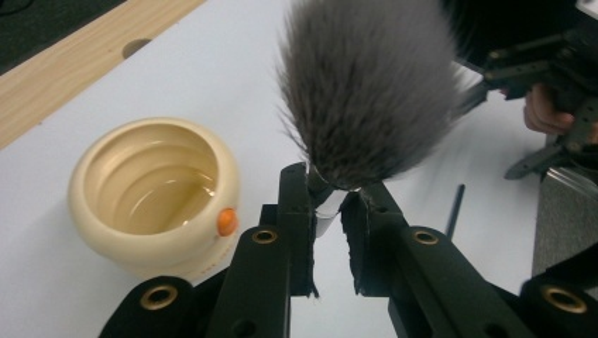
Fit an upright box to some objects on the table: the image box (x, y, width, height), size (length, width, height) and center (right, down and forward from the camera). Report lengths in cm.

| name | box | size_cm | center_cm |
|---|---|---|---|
| cream ceramic bowl | [69, 118, 171, 162] | [9.6, 9.3, 10.0] | [-9.5, 3.1, 22.7] |

